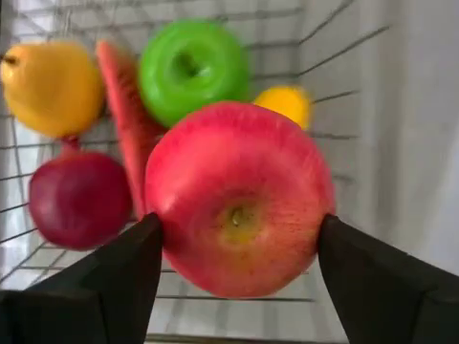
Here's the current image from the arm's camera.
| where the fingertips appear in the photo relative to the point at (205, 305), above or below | above |
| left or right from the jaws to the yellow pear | left |
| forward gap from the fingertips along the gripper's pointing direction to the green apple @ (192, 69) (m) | 0.112 |
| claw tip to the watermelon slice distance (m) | 0.127 |
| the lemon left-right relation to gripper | right |
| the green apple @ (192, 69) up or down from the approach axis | up |
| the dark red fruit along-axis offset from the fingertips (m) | 0.099 |
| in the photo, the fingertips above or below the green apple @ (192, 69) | below |
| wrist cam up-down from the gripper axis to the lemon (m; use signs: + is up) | 0.029 |
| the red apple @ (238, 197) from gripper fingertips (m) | 0.018 |
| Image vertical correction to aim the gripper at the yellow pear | up |
